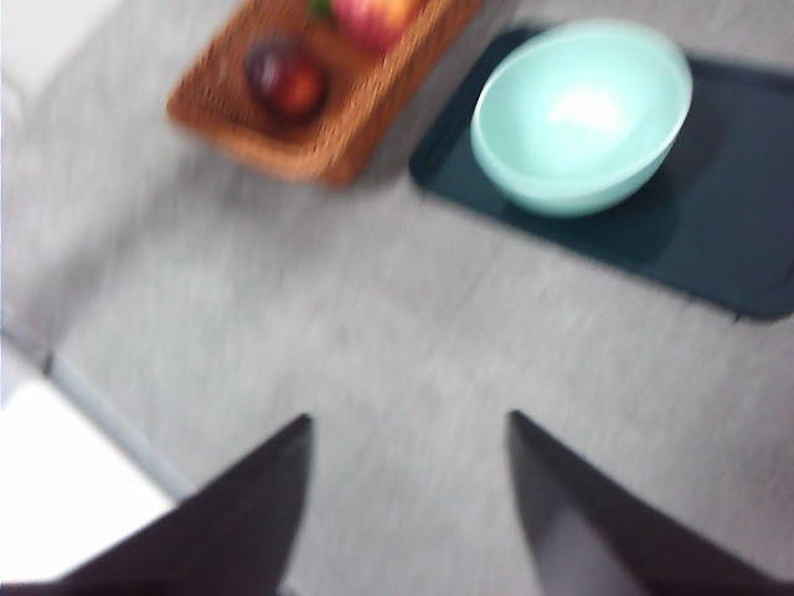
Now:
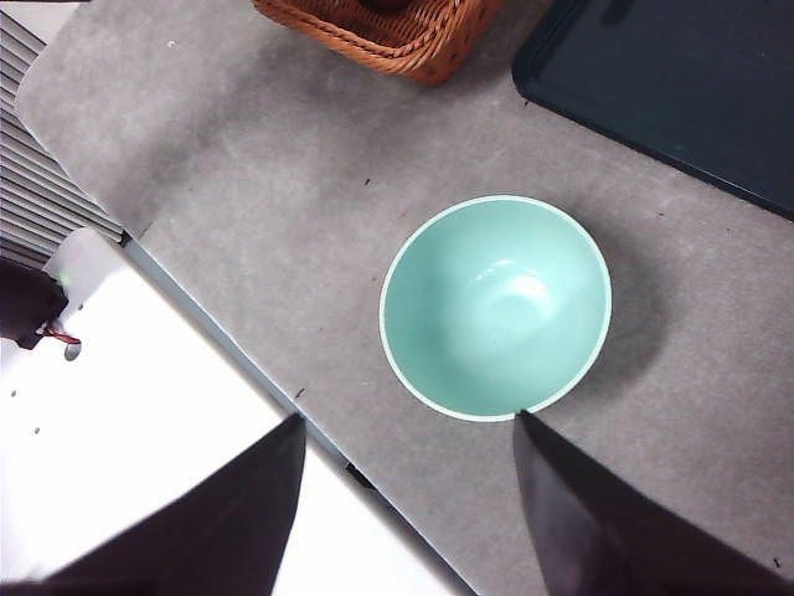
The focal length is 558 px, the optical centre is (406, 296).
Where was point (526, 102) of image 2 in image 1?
[424, 197]
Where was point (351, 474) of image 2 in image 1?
hidden
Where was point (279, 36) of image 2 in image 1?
[196, 148]
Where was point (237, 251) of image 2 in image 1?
[153, 354]
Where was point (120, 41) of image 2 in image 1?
[42, 159]
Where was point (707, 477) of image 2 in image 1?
hidden
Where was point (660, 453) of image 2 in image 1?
hidden
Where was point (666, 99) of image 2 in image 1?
hidden
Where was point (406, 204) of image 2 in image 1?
[318, 296]
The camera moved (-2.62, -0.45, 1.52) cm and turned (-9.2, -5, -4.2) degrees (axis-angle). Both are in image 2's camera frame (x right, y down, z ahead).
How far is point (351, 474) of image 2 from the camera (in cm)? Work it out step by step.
Same point in image 1: hidden, so can't triangulate
Depth ≈ 35.0 cm
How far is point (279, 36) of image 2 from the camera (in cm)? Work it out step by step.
Same point in image 1: (196, 148)
Lens distortion: small
With the camera's turn undone = (196, 148) rotated by (9.2, 5, 4.2) degrees = (254, 39)
Disparity in x = 254 - 279 = -25 px
Pixels from centre = 254 - 406 = -152 px
Depth = (focal length * move right - pixels from centre * move ahead) / disparity = (558 * (-2.62) - (-152) * 1.52) / (-25) = (-1461.96 - (-231.04)) / (-25) = -1230.92 / (-25) = 49.2 cm
